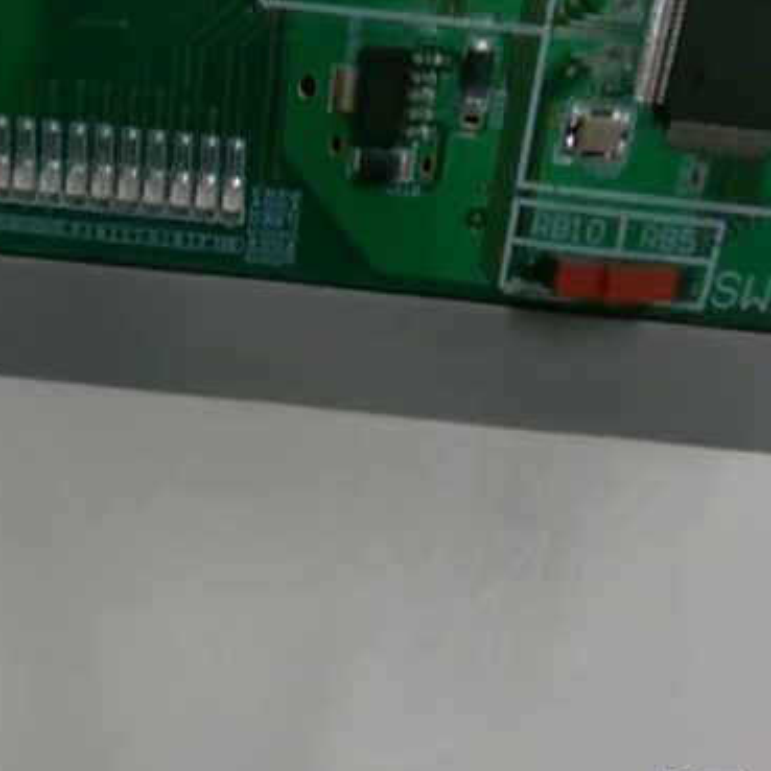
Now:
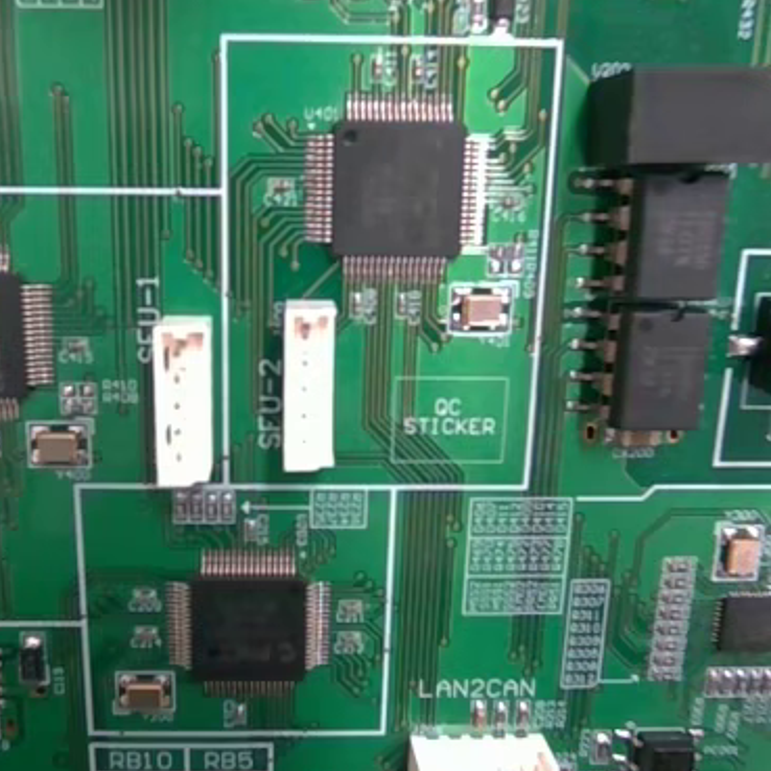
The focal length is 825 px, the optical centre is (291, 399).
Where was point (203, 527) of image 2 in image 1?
out of view
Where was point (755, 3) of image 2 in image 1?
out of view
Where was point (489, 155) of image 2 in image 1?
out of view
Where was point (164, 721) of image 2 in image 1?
[607, 178]
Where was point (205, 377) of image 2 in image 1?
out of view
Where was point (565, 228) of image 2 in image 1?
out of view
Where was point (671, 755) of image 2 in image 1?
out of view
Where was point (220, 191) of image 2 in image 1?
out of view
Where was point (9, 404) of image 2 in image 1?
out of view
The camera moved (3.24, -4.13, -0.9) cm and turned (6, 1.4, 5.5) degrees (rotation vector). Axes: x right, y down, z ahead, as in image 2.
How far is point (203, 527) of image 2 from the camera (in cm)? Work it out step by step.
In image 1: out of view, so can't triangulate
Estimated depth ≈ 6.9 cm
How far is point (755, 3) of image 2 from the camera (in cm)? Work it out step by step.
In image 1: out of view, so can't triangulate
Estimated depth ≈ 6.0 cm
